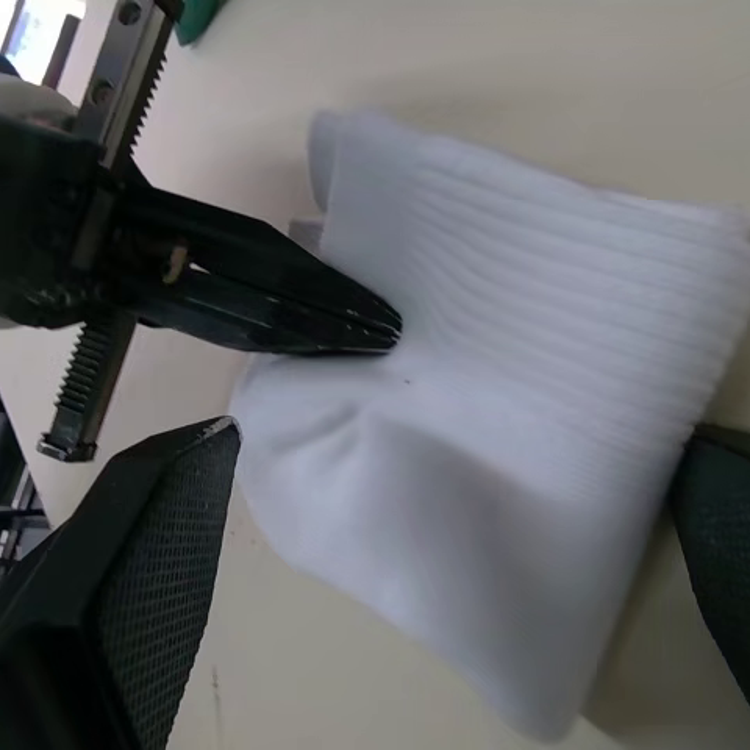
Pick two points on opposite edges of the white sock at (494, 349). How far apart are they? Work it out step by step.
True size ≈ 8.3 cm
Opposite edges: (412, 636), (546, 173)
Size in the image = √((546 - 412)² + (636 - 173)²) = 482 px
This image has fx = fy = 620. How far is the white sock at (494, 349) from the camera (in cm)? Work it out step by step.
Distance from the camera = focal length · true size / size in the image = 620 · 8.3 / 482 = 10.7 cm
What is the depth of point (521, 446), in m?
0.104
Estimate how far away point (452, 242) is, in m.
0.128
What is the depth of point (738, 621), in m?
0.076
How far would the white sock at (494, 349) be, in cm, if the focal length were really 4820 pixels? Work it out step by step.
Distance from the camera = focal length · true size / size in the image = 4820 · 8.3 / 482 = 83.0 cm
